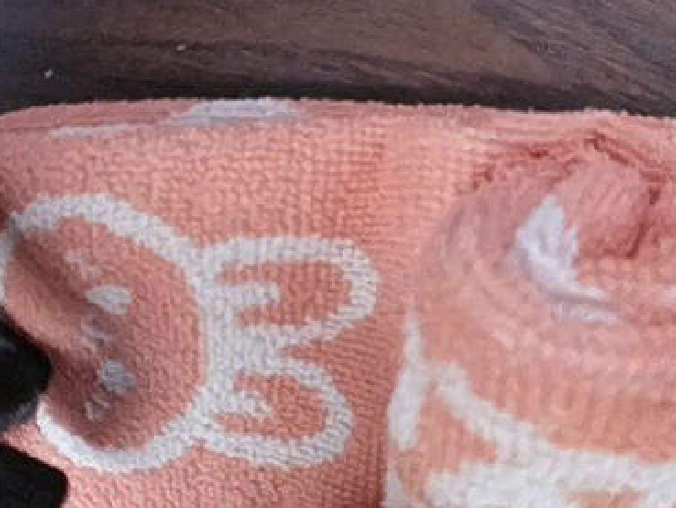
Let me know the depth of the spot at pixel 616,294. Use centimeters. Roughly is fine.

6

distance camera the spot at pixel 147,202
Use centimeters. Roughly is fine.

8

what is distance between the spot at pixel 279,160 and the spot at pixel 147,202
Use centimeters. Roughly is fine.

2

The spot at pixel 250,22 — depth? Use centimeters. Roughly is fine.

10

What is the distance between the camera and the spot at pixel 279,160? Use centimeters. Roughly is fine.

8

